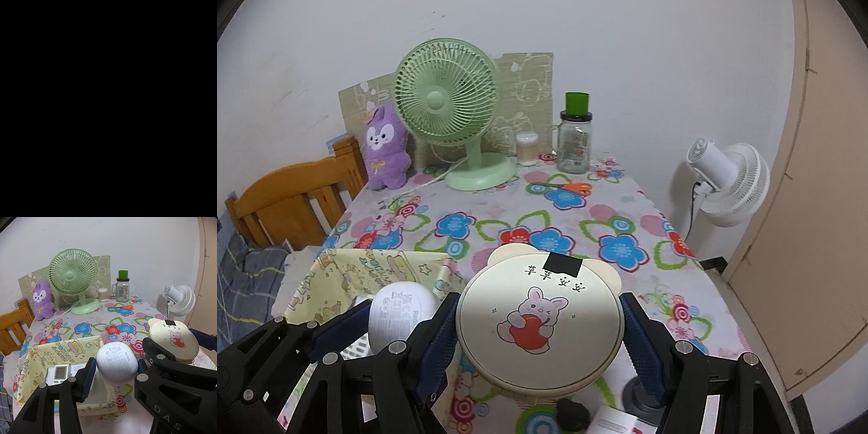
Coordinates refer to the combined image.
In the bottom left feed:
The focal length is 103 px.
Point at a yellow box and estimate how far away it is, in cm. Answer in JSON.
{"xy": [36, 359], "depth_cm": 20.3}
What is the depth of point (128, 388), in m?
0.224
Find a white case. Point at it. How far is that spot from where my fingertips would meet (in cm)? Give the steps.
Where the fingertips would meet: at (115, 360), depth ≈ 13.1 cm
White case: at (117, 364), depth ≈ 10.5 cm
Ahead = object depth - fingertip depth = 10.5 - 13.1 = -2.6 cm
Right of the fingertips ≈ 0.2 cm
Down from the fingertips ≈ -0.3 cm
Total distance = sqrt(ahead^2 + right^2 + down^2) = sqrt((-2.6)^2 + 0.2^2 + (-0.3)^2) = 2.6 cm
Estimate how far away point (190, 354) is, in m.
0.092
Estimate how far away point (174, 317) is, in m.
1.133
